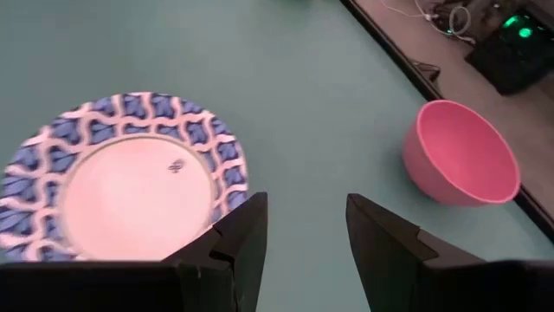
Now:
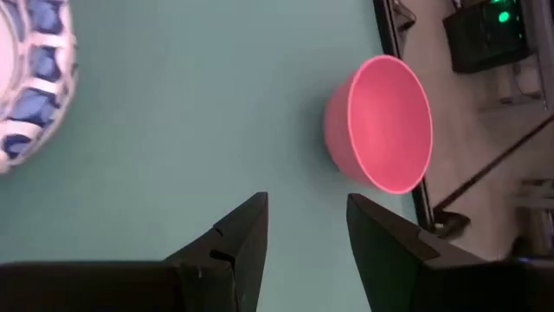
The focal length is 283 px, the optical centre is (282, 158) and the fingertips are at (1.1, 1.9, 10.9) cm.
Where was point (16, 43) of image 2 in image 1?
[210, 174]
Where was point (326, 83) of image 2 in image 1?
[396, 137]
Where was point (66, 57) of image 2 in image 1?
[245, 168]
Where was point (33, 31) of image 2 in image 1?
[224, 161]
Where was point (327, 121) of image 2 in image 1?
[407, 162]
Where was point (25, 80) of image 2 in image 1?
[226, 189]
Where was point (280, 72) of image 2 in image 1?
[358, 139]
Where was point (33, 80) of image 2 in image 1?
[232, 186]
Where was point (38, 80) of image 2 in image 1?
[235, 185]
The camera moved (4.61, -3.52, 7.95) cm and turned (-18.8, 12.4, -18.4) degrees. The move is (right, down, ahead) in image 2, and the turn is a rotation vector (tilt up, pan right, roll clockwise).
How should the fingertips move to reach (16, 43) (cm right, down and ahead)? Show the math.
Match in image 1: (210, 174)
Lens distortion: small
Without the rotation = (210, 174) rotated by (18.8, -12.4, 18.4) degrees = (149, 39)
Parallax in x = 149 - 16 = 133 px
Pixels from centre = 149 - 282 = -133 px
Depth = (focal length × move right - pixels from centre × move ahead) / parallax = (283 × 4.61 - (-133) × 7.95) / 133 = (1304.63 - (-1057.35)) / 133 = 2361.98 / 133 = 17.8 cm
Right of the camera ≈ -16.9 cm
Down from the camera ≈ -7.3 cm
From the fingertips = (right, down, depth) - fingertips = (-16.9, -7.3, 17.8) - (1.1, 1.9, 10.9) = (-18.0, -9.2, 6.9) cm
Between the fingers? no
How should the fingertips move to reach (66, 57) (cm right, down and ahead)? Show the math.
Match in image 1: (245, 168)
Lens distortion: small
Without the rotation = (245, 168) rotated by (18.8, -12.4, 18.4) degrees = (191, 47)
Parallax in x = 191 - 66 = 125 px
Pixels from centre = 191 - 282 = -91 px
Depth = (focal length × move right - pixels from centre × move ahead) / parallax = (283 × 4.61 - (-91) × 7.95) / 125 = (1304.63 - (-723.45)) / 125 = 2028.08 / 125 = 16.2 cm
Right of the camera ≈ -12.6 cm
Down from the camera ≈ -5.9 cm
From the fingertips = (right, down, depth) - fingertips = (-12.6, -5.9, 16.2) - (1.1, 1.9, 10.9) = (-13.7, -7.8, 5.3) cm
Between the fingers? no
